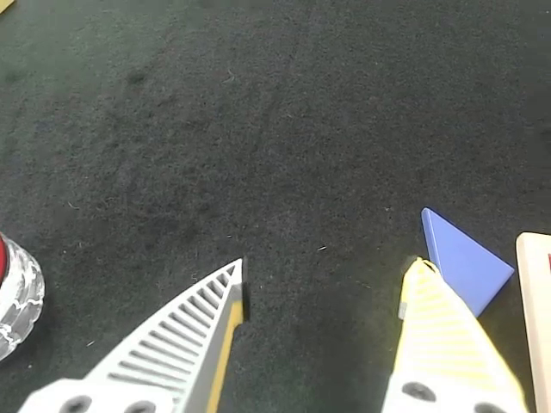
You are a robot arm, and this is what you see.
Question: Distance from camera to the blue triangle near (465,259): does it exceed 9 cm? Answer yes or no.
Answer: Yes

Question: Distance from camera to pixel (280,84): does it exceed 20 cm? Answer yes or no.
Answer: Yes

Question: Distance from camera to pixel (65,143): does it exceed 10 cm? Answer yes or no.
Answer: Yes

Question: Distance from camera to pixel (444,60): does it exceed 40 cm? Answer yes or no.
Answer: No

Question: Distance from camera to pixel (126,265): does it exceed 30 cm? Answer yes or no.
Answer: No

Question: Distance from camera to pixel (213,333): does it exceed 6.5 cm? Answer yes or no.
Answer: Yes

